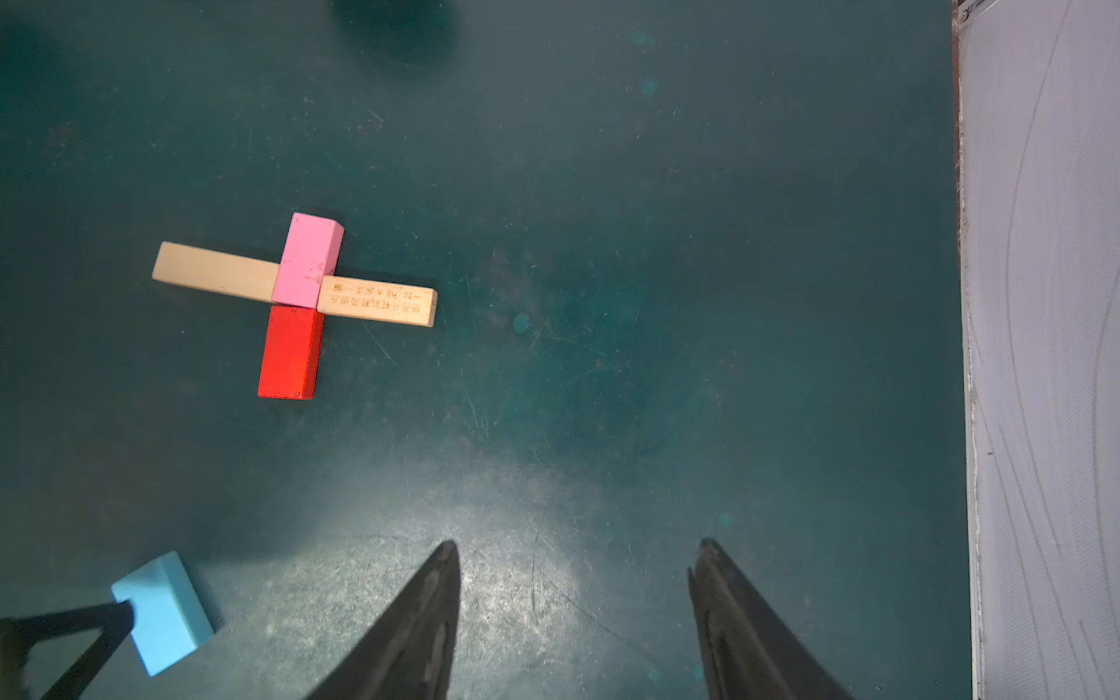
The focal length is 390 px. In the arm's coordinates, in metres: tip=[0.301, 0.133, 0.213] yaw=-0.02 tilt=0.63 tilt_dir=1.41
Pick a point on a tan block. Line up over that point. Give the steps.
Tan block: at (352, 297)
Going straight down, the gripper lands at: (539, 461)
Error right in the image ~ -0.138 m
Error up in the image ~ 0.108 m
Image right, in the arm's axes = (cos(yaw), sin(yaw)) = (cos(-0.02), sin(-0.02)) = (1.000, -0.020)
Image up, in the arm's axes = (-sin(yaw), cos(yaw)) = (0.020, 1.000)
Move = error right * image right + error up * image up = -0.138 * (1.000, -0.020) + 0.108 * (0.020, 1.000) = (-0.136, 0.111) m
Goal = tip + move = (0.301, 0.133) + (-0.136, 0.111) = (0.165, 0.244) m
Distance to move = sqrt((-0.136)**2 + 0.111**2) = 0.176 m
Lined up before the move (within 0.02 m)? 0.176 >= 0.02, so no
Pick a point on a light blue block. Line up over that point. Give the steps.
Light blue block: at (172, 628)
Going straight down, the gripper lands at: (539, 461)
Error right in the image ~ -0.229 m
Error up in the image ~ -0.094 m
Image right, in the arm's axes = (cos(yaw), sin(yaw)) = (cos(-0.02), sin(-0.02)) = (1.000, -0.020)
Image up, in the arm's axes = (-sin(yaw), cos(yaw)) = (0.020, 1.000)
Move = error right * image right + error up * image up = -0.229 * (1.000, -0.020) + (-0.094) * (0.020, 1.000) = (-0.231, -0.089) m
Goal = tip + move = (0.301, 0.133) + (-0.231, -0.089) = (0.070, 0.044) m
Distance to move = sqrt((-0.231)**2 + (-0.089)**2) = 0.248 m
Lined up before the move (within 0.02 m)? 0.248 >= 0.02, so no
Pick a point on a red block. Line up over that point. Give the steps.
Red block: at (293, 341)
Going straight down, the gripper lands at: (539, 461)
Error right in the image ~ -0.175 m
Error up in the image ~ 0.078 m
Image right, in the arm's axes = (cos(yaw), sin(yaw)) = (cos(-0.02), sin(-0.02)) = (1.000, -0.020)
Image up, in the arm's axes = (-sin(yaw), cos(yaw)) = (0.020, 1.000)
Move = error right * image right + error up * image up = -0.175 * (1.000, -0.020) + 0.078 * (0.020, 1.000) = (-0.173, 0.082) m
Goal = tip + move = (0.301, 0.133) + (-0.173, 0.082) = (0.128, 0.215) m
Distance to move = sqrt((-0.173)**2 + 0.082**2) = 0.191 m
Lined up before the move (within 0.02 m)? 0.191 >= 0.02, so no
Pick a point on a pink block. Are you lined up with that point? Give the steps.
Pink block: at (312, 244)
Going straight down, the gripper lands at: (539, 461)
Error right in the image ~ -0.167 m
Error up in the image ~ 0.145 m
Image right, in the arm's axes = (cos(yaw), sin(yaw)) = (cos(-0.02), sin(-0.02)) = (1.000, -0.020)
Image up, in the arm's axes = (-sin(yaw), cos(yaw)) = (0.020, 1.000)
Move = error right * image right + error up * image up = -0.167 * (1.000, -0.020) + 0.145 * (0.020, 1.000) = (-0.164, 0.148) m
Goal = tip + move = (0.301, 0.133) + (-0.164, 0.148) = (0.137, 0.281) m
Distance to move = sqrt((-0.164)**2 + 0.148**2) = 0.221 m
Lined up (within 0.02 m)? 0.221 >= 0.02, so no
